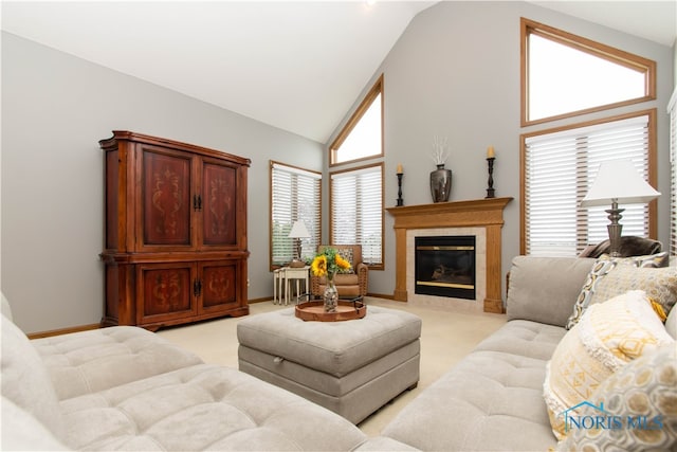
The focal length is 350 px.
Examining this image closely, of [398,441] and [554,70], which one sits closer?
[398,441]

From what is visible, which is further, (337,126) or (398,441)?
(337,126)

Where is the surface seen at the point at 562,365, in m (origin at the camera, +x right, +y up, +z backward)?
(0.59, -0.37, -0.91)

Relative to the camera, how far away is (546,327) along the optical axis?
2008 mm

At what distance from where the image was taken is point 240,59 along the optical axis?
4.37m

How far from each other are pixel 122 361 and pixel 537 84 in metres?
5.00

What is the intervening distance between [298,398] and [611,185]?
251 cm

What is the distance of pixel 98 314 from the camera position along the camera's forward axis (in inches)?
143

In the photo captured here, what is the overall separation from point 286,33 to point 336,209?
2.91 meters

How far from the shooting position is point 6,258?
3078 millimetres

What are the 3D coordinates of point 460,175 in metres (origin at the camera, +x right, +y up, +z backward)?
(1.68, 0.70, -4.79)

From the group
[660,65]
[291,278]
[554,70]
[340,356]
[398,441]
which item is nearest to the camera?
[398,441]

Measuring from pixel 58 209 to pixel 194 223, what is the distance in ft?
4.02

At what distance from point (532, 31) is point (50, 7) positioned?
5.14 m

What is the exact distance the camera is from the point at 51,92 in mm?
3346

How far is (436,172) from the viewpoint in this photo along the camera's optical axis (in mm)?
4840

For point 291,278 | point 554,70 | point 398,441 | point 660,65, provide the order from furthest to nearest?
point 291,278
point 554,70
point 660,65
point 398,441

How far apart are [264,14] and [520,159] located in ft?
11.5

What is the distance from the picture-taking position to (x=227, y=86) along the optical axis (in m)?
4.57

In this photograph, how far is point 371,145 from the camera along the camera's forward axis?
19.4ft

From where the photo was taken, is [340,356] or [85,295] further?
[85,295]

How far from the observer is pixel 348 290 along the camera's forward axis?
15.6 feet

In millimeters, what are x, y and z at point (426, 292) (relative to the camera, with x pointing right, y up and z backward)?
(1276, -963, -5027)
